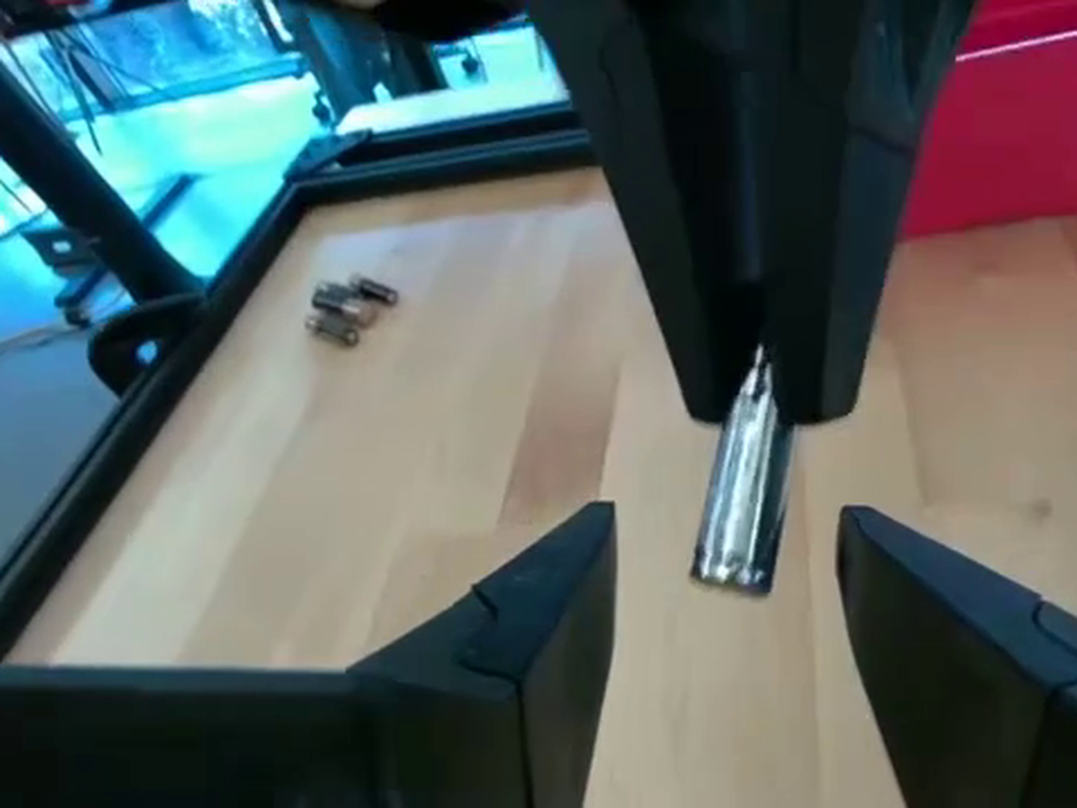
distance camera to the silvery battery (m) = 0.09
the silvery battery maximum length (m) = 0.03
